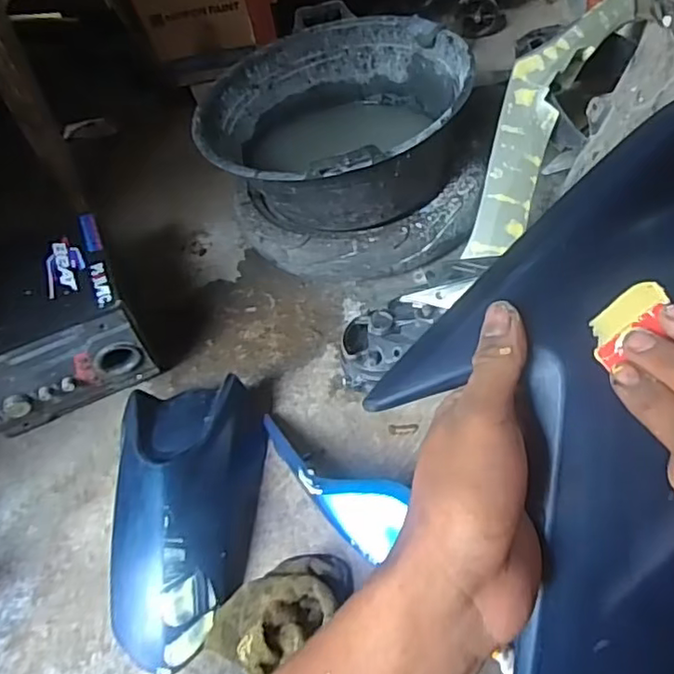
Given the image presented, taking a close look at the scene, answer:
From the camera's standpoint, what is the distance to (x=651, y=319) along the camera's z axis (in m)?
0.264

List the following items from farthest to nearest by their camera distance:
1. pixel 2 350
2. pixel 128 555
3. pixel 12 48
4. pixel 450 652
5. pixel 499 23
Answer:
pixel 499 23
pixel 12 48
pixel 2 350
pixel 128 555
pixel 450 652

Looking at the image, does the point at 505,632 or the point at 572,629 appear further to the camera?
the point at 572,629

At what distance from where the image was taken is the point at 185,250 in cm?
116.8

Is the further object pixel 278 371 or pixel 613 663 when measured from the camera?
pixel 278 371

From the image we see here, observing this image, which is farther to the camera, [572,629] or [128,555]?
[128,555]

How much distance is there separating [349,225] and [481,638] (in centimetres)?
81.9

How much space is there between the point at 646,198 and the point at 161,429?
0.694 m

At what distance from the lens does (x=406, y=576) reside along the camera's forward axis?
0.233m

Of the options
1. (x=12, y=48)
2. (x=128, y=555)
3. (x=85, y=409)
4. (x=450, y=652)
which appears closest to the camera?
(x=450, y=652)

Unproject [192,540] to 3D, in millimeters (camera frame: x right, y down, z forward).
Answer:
(-150, 217, 750)

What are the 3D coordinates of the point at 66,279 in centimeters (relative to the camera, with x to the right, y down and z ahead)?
(-37.2, -9.0, 92.9)

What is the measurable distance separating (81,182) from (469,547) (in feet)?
3.996

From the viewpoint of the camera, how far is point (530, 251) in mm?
295

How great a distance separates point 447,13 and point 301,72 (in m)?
0.544

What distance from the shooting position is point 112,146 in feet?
4.267

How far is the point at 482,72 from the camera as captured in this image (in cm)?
140.0

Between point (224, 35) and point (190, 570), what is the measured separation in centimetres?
113.2

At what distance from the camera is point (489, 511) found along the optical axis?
0.229m

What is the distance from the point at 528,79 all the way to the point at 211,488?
30.68 inches

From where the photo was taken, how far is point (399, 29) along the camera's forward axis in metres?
1.070

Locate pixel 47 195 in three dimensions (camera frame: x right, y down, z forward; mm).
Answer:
(-526, -274, 1207)

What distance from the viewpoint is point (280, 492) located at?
0.831m
